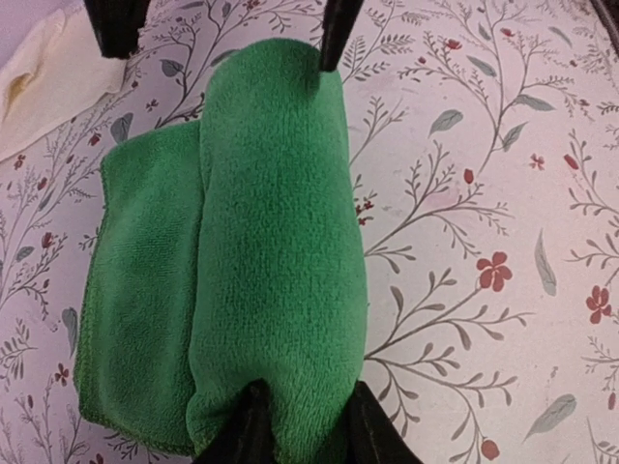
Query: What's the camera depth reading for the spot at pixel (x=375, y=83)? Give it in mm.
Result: 177 mm
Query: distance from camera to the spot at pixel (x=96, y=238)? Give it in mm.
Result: 163 mm
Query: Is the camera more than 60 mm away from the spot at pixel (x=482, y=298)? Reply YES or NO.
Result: YES
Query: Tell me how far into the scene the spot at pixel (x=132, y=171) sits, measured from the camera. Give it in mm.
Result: 159 mm
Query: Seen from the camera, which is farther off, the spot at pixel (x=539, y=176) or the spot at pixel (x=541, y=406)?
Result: The spot at pixel (x=539, y=176)
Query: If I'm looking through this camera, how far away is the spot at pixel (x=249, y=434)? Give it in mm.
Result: 64 mm
